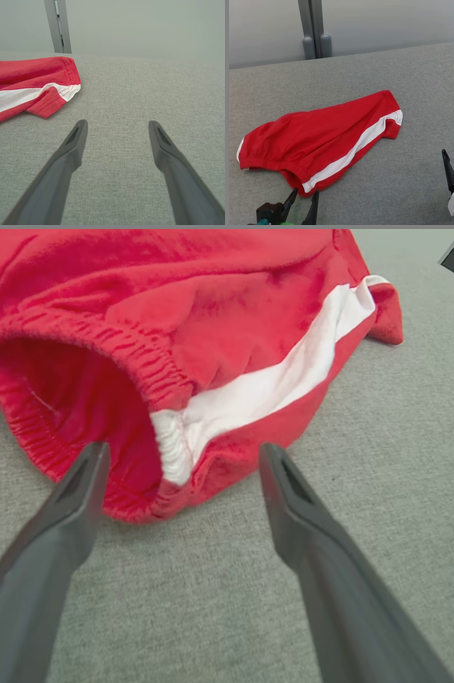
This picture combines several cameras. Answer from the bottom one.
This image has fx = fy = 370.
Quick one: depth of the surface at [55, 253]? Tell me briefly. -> Around 5.1 inches.
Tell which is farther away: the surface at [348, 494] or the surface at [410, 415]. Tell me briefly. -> I'd go with the surface at [410, 415].
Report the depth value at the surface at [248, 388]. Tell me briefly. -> It's about 6.4 inches away.
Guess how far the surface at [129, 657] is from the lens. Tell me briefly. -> Roughly 4.4 inches from the viewpoint.
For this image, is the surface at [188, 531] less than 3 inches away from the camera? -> No
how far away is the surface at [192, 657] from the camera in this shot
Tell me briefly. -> Estimated at 4.7 inches.
